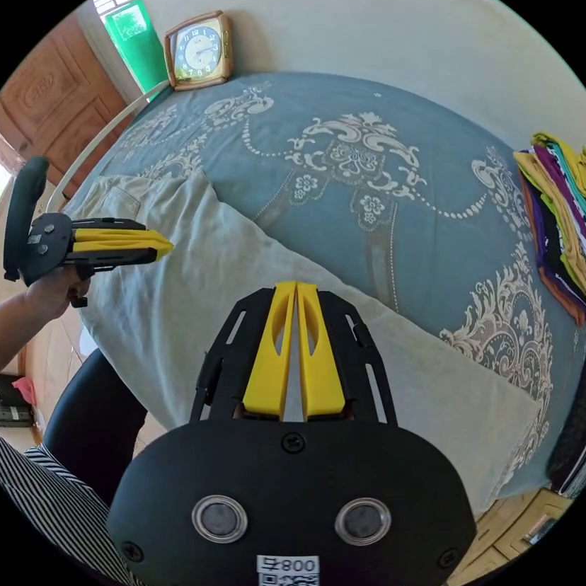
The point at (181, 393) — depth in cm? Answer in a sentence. It's roughly 24.0 cm from the lens.
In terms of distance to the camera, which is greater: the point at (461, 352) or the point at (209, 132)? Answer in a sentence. The point at (209, 132) sits farther back.
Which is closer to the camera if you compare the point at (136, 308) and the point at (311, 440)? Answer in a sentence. It looks like the point at (311, 440) is nearer.
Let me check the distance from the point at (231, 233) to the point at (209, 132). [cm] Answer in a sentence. I'd say 43.9 cm.
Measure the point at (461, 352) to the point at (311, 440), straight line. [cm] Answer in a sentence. That's roughly 32.7 cm.
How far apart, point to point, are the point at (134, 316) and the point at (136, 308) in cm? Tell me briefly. Best guess: 1.6 cm.
